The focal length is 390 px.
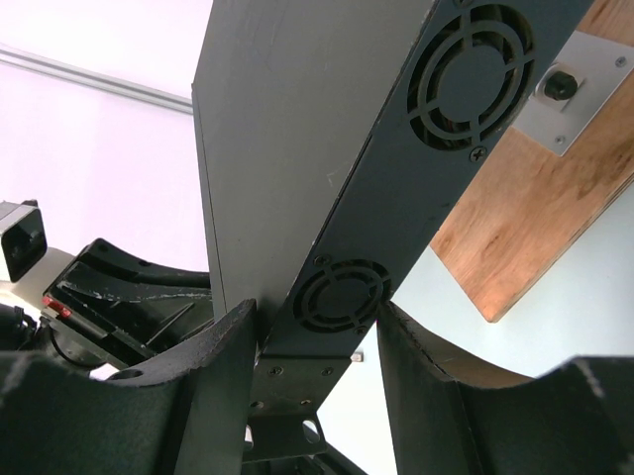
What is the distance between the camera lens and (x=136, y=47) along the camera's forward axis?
81.1 centimetres

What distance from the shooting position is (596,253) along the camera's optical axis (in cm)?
33.1

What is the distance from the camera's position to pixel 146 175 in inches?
35.77

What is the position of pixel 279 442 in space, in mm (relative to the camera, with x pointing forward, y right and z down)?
(162, -18, 86)

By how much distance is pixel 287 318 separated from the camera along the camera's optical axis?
135mm

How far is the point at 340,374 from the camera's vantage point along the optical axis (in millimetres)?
166

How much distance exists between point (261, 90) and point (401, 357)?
0.15 m

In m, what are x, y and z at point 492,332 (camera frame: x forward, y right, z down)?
(0.411, 0.182, 0.098)

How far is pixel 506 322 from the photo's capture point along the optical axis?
15.68 inches

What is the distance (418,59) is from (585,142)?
1.092 ft

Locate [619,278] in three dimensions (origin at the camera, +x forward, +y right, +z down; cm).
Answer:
(31.3, 24.4, 3.2)

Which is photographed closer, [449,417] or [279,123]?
[449,417]

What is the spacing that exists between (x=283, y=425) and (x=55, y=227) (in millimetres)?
857

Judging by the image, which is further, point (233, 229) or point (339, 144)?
point (233, 229)

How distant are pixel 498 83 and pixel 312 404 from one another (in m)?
0.15

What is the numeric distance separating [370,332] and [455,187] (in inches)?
19.89

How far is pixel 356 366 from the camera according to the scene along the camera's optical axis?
0.62 meters

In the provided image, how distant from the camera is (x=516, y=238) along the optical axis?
0.39 meters

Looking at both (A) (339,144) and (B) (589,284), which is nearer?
(A) (339,144)

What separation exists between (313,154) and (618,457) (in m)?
0.11

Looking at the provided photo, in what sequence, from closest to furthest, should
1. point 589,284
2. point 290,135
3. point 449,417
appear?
point 449,417, point 290,135, point 589,284

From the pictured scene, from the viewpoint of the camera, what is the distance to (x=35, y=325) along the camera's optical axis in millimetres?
298

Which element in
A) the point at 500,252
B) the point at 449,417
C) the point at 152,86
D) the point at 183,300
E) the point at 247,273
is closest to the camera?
the point at 449,417
